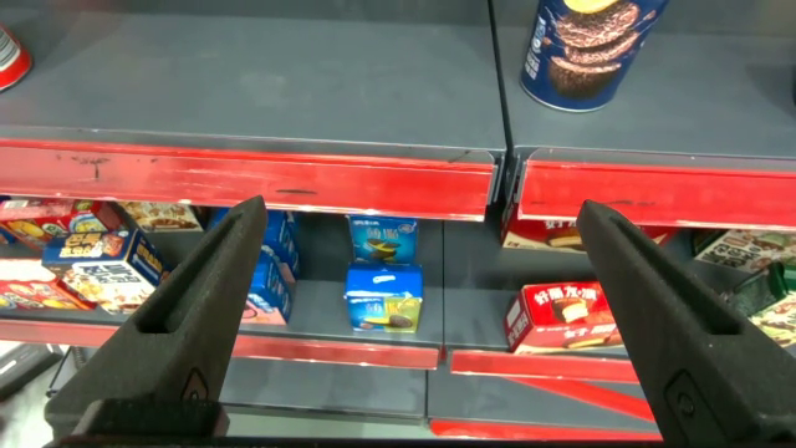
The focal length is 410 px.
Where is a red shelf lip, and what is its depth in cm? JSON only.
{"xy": [678, 197], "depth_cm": 28.0}
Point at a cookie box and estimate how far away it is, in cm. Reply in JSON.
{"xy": [382, 286], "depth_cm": 51.6}
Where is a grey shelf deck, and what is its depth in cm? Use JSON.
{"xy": [357, 76], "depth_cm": 30.8}
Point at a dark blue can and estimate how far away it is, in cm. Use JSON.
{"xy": [590, 31], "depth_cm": 26.0}
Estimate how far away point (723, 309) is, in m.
0.08
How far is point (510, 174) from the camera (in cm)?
28.9
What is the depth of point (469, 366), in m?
0.61
